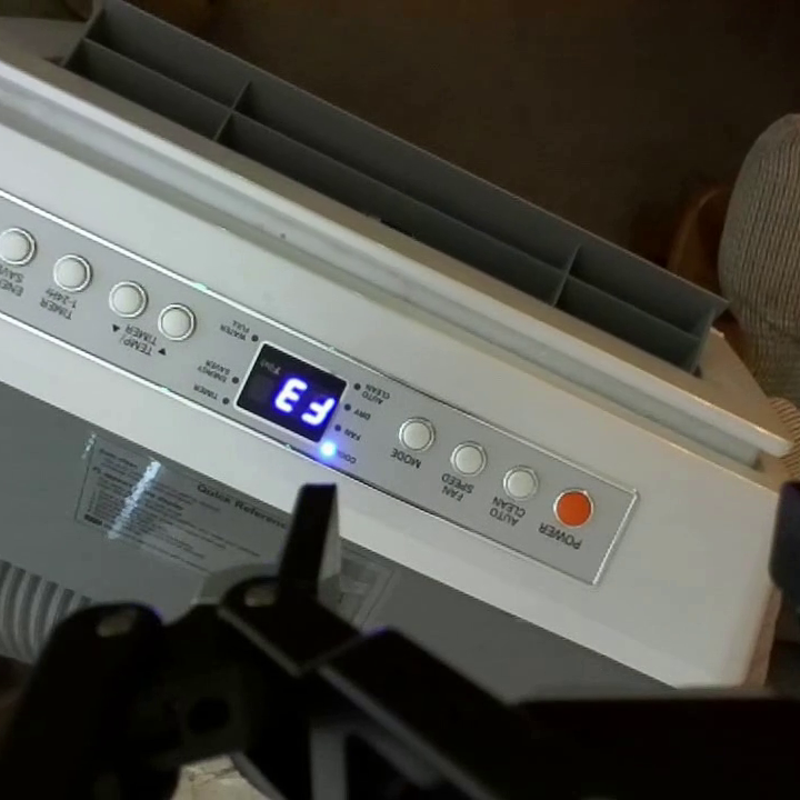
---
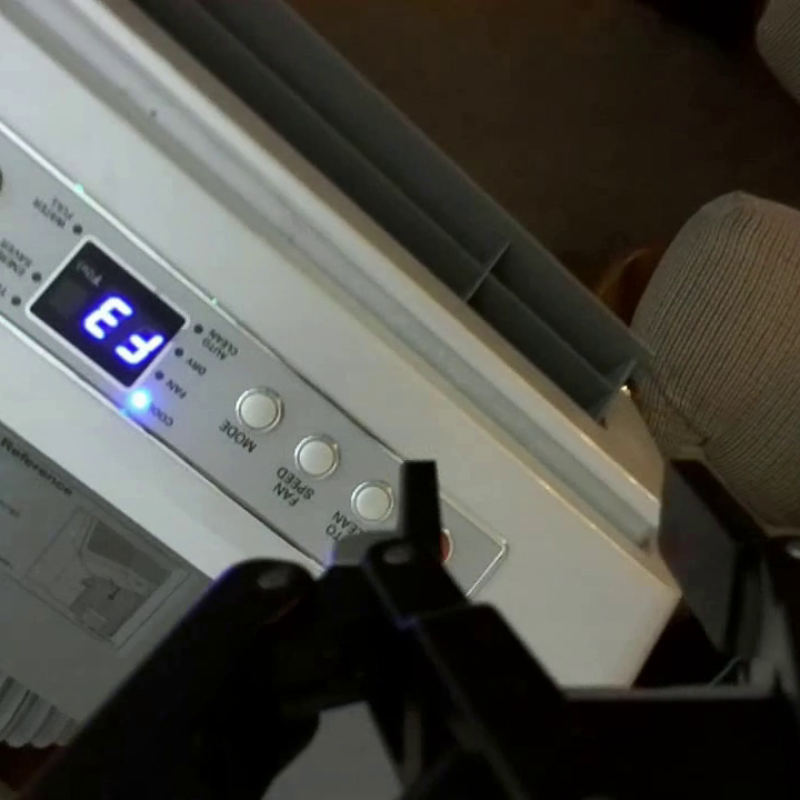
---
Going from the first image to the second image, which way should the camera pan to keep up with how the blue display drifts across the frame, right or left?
left

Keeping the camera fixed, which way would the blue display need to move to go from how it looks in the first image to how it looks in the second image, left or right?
left

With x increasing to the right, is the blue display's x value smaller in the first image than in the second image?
no

